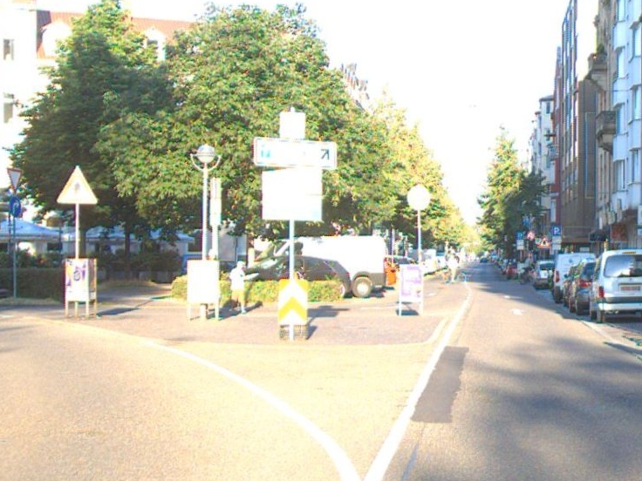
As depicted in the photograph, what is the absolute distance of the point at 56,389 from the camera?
17500mm

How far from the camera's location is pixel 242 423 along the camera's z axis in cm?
1339

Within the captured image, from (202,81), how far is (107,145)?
3691 millimetres

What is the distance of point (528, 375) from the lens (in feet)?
62.7

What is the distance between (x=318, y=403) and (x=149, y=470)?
15.9ft

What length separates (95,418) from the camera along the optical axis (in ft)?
46.6

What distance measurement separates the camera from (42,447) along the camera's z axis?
12.0 metres

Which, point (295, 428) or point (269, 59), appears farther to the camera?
point (269, 59)

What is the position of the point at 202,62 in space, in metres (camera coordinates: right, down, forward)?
(-3.90, -5.71, 48.63)

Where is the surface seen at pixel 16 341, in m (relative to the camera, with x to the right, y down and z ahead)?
(-5.53, 1.78, 27.02)

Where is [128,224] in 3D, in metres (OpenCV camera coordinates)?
(-8.62, -0.68, 66.06)

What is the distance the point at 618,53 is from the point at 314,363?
54.6m

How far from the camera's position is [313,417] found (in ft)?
45.2

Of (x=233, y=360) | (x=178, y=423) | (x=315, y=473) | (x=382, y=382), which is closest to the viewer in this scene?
(x=315, y=473)

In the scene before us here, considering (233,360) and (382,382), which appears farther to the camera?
(233,360)

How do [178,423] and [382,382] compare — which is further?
[382,382]

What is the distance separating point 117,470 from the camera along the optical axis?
10.6m

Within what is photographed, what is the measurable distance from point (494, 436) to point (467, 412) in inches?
80.8

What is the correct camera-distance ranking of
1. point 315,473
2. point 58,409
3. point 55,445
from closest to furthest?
1. point 315,473
2. point 55,445
3. point 58,409

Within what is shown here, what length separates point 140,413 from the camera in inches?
575

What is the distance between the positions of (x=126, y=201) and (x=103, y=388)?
4188cm

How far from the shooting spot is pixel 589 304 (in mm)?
40358

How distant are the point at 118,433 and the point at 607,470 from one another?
469cm
